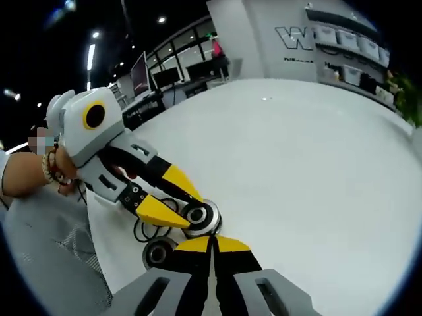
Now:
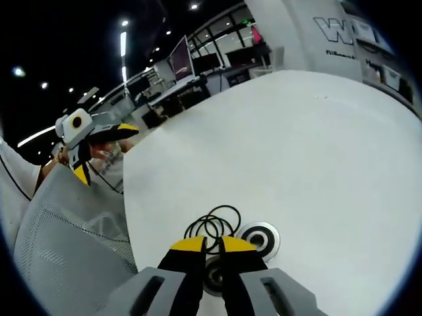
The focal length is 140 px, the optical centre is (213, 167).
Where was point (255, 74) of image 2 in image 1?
[212, 85]
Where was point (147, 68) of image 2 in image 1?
[110, 83]
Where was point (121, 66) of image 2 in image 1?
[86, 81]
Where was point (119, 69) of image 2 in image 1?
[84, 84]
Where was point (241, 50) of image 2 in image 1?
[201, 63]
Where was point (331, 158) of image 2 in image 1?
[267, 147]
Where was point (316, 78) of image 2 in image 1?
[267, 83]
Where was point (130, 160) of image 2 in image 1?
hidden
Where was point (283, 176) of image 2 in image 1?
[216, 168]
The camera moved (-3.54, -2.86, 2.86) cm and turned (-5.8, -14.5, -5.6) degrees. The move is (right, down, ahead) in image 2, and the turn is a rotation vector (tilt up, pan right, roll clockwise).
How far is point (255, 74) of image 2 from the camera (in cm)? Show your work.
Match in image 1: (212, 85)
Lens distortion: too large to triangulate
Depth by eye ≈ 152.0 cm
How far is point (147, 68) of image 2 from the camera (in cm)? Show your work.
Match in image 1: (110, 83)
Lens distortion: too large to triangulate
Depth by eye ≈ 353.7 cm
